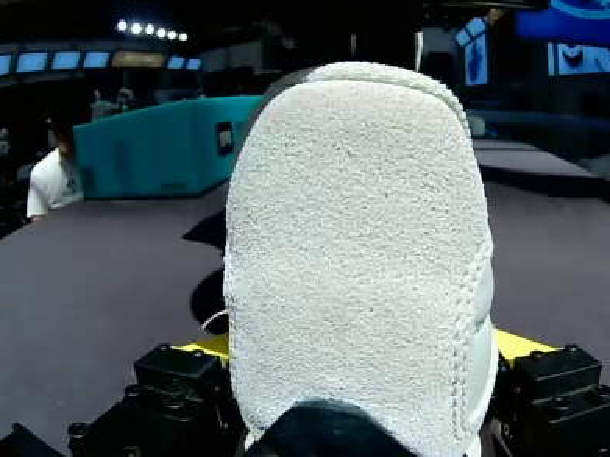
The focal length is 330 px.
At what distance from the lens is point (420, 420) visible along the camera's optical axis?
5.7 centimetres

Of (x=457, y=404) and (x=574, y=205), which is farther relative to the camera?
(x=574, y=205)

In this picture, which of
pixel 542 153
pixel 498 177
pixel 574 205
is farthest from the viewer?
pixel 542 153

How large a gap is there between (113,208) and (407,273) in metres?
0.517

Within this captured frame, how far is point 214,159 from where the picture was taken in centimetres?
50.6

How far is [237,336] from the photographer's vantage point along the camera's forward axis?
72mm

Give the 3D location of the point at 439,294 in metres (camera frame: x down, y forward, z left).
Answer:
(0.013, 0.060, -0.026)

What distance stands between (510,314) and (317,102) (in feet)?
0.549

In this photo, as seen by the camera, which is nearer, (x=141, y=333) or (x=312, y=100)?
(x=312, y=100)

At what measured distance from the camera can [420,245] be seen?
0.205ft

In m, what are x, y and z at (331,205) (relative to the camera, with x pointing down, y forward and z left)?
(-0.005, 0.066, -0.005)

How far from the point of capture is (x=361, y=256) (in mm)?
64

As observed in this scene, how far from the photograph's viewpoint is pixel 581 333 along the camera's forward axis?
12.7 cm

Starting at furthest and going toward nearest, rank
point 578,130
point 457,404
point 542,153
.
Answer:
point 578,130
point 542,153
point 457,404

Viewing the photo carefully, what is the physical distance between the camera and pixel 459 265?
61mm

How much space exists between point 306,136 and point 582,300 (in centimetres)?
20.2

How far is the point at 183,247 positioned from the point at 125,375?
0.170 m

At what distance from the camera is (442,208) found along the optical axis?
6.2cm

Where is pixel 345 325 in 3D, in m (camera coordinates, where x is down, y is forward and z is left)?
(0.019, 0.063, -0.007)

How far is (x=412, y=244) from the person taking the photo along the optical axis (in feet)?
0.206

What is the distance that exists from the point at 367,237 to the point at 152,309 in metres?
0.197

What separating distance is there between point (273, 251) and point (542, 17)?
1699 mm
